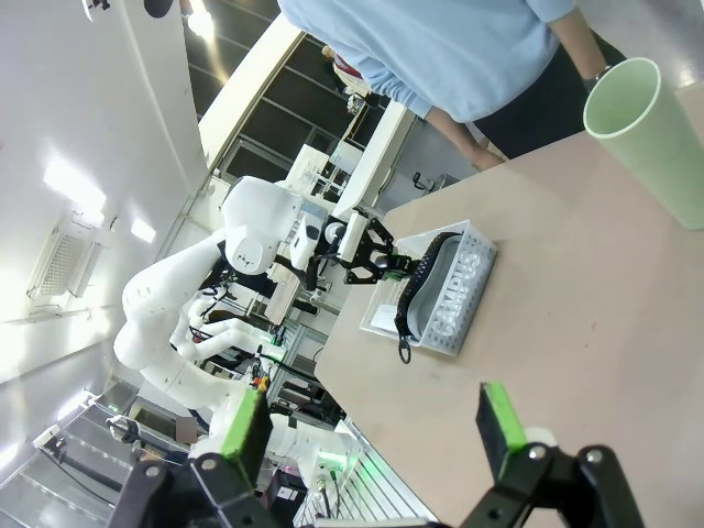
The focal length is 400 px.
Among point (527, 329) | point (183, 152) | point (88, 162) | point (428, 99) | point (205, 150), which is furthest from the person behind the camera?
point (205, 150)

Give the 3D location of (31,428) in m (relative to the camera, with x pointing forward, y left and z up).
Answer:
(2.806, 3.232, -1.557)

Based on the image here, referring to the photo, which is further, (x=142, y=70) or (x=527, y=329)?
(x=142, y=70)

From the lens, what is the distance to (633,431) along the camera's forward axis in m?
0.268

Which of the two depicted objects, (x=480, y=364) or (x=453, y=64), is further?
(x=453, y=64)

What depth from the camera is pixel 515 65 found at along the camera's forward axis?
0.587 m

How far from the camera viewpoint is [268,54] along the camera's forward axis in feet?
15.942

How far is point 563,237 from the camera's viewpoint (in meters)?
0.476

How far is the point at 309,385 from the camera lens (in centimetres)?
286.7

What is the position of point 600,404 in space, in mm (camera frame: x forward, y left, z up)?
(317, -240, -127)

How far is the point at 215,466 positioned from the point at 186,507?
0.015m

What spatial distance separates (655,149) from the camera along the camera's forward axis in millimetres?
227

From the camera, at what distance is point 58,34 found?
1.539 m

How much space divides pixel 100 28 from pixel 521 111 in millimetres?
2687

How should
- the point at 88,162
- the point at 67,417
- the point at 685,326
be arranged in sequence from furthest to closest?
the point at 67,417, the point at 88,162, the point at 685,326

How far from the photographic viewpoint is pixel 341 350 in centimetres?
109.1

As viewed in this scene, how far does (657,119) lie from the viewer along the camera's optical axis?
0.210 meters

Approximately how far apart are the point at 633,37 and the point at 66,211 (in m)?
4.125

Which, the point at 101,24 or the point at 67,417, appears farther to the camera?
the point at 67,417

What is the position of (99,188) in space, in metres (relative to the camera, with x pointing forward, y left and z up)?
(2.956, 2.251, 0.754)

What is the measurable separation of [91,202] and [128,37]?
55.88 inches

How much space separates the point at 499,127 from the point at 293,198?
17.44 inches

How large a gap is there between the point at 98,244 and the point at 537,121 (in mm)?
3858
